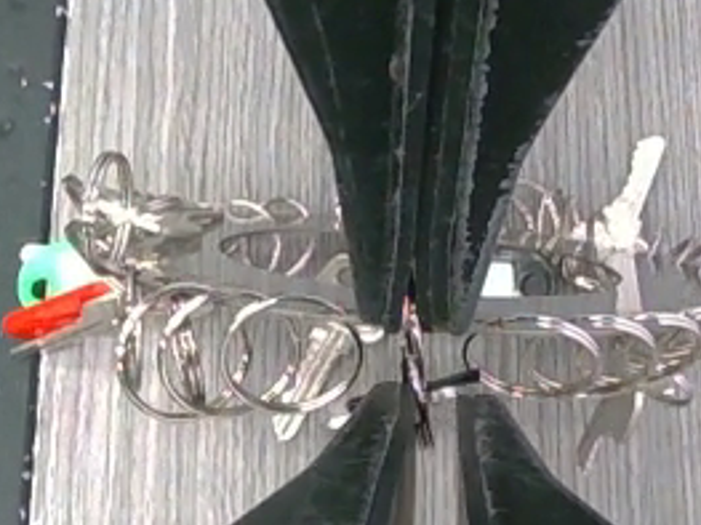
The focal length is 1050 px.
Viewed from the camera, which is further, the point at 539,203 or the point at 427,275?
the point at 539,203

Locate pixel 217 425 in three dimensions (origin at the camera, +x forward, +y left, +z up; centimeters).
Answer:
(28.0, 3.5, -4.3)

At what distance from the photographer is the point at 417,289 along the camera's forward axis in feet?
0.46

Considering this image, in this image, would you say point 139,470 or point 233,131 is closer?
point 139,470

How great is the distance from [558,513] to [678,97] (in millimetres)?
237

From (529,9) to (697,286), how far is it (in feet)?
0.67

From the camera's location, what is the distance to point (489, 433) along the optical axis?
12.4 centimetres

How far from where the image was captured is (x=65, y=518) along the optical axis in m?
0.27

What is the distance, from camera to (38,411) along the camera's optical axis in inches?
10.99

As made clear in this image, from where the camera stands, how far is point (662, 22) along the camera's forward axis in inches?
12.32

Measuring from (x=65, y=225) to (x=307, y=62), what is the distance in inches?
7.92

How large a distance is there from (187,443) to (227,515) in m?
0.02

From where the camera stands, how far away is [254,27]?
306 mm

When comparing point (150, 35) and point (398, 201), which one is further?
point (150, 35)

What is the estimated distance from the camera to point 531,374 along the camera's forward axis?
0.28 m

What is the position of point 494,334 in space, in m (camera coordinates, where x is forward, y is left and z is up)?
(0.273, -0.038, -0.019)

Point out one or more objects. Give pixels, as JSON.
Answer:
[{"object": "keyring", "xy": [579, 355]}]

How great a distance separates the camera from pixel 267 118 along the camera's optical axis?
0.30 meters
